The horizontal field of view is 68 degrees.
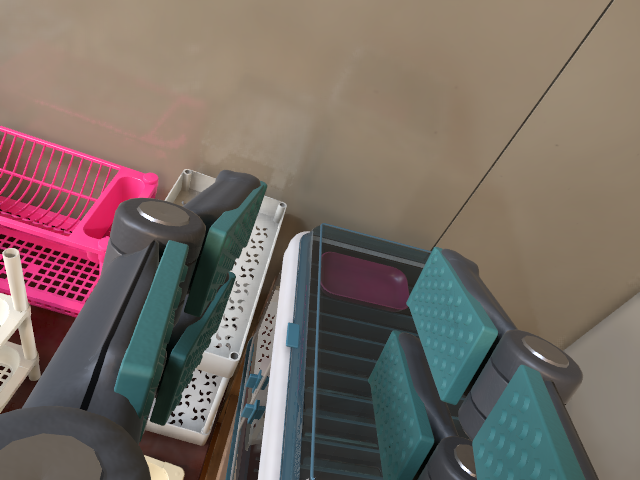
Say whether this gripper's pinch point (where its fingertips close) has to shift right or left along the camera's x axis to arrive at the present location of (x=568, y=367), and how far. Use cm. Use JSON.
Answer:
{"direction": "right", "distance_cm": 4.7}

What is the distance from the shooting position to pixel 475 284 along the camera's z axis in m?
0.12

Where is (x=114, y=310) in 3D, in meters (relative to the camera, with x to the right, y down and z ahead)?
(-0.026, 0.009, 0.060)

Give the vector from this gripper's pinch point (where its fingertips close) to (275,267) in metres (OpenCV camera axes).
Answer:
(-0.099, 0.041, 0.924)

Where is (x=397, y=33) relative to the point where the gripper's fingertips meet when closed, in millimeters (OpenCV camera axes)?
(112, -320, 554)

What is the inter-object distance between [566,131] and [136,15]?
69.2cm

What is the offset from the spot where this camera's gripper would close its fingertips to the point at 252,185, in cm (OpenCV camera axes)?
(-1.7, -3.5, -0.5)

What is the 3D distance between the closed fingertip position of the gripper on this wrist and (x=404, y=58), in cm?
65.9

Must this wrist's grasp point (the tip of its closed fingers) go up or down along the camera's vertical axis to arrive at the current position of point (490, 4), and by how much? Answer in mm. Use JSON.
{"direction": "up", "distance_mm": 341}

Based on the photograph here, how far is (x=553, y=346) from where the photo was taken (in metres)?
0.10

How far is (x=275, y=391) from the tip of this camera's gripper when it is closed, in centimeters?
40.6

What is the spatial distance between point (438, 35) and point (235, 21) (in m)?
0.30

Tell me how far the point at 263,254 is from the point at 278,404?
0.36 meters

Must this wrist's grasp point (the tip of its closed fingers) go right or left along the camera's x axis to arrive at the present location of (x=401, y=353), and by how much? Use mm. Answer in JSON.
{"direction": "right", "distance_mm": 24}

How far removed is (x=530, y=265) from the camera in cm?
94.5

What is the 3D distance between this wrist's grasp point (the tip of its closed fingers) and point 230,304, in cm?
61.7

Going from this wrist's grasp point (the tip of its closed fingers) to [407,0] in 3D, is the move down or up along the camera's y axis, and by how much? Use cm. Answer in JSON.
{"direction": "up", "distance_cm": 35.2}

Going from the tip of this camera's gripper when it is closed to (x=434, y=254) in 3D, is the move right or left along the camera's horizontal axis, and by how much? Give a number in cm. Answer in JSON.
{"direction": "right", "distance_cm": 3.3}

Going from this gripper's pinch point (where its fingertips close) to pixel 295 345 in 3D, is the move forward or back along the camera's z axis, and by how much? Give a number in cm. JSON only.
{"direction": "forward", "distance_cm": 40.2}

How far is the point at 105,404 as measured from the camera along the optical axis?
49 millimetres
